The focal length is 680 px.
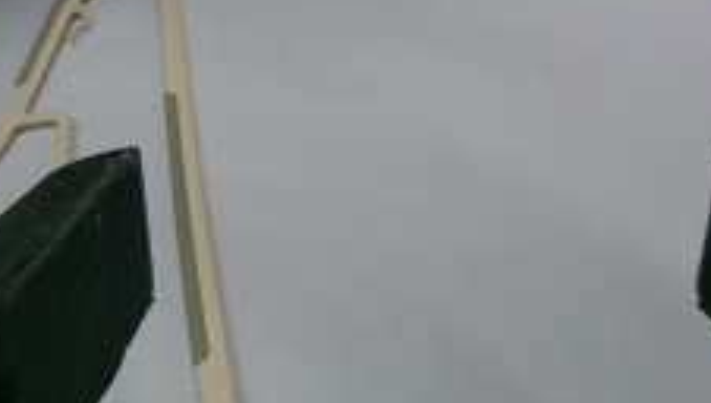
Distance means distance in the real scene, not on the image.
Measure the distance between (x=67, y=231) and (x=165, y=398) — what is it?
17.4cm

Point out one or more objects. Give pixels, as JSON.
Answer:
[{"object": "flat hanger", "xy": [177, 171]}]

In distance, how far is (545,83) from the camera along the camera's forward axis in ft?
1.119

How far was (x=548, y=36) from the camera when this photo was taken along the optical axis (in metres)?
0.367

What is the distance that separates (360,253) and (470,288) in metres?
0.045

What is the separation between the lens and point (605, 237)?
27.8 cm

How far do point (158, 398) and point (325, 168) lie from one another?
0.389 ft

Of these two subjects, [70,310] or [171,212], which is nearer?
[70,310]

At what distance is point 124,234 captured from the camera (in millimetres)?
89

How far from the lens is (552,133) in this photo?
1.041 ft

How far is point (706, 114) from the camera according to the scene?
32.4 cm

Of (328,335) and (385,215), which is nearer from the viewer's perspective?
(328,335)

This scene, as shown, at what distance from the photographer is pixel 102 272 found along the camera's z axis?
84mm

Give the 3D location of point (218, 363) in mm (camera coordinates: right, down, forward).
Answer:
(-47, 55, 241)

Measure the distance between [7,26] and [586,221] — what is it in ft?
1.060

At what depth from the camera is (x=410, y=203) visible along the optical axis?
292mm

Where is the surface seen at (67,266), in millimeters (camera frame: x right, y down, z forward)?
(-32, 7, 76)

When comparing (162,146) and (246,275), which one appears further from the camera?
(162,146)
